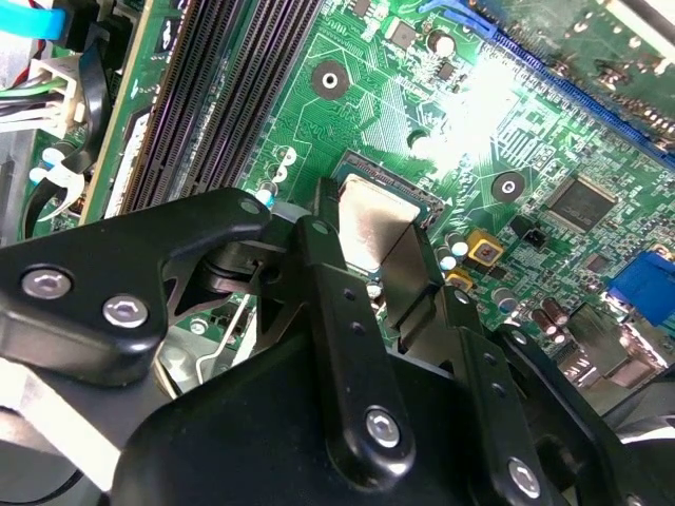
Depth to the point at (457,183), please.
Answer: About 15.5 cm
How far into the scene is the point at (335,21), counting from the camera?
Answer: About 12.8 cm
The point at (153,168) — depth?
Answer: About 14.4 cm
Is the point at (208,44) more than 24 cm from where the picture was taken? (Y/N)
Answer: N
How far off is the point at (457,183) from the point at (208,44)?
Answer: About 9.7 cm
